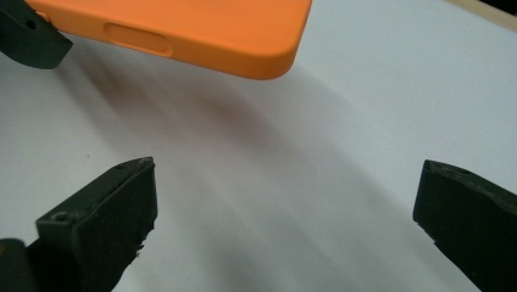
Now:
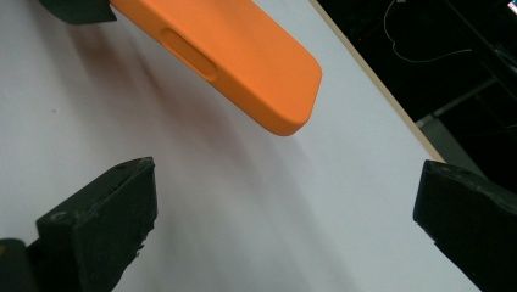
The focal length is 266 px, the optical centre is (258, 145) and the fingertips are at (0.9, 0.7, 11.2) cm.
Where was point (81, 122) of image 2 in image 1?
[113, 155]
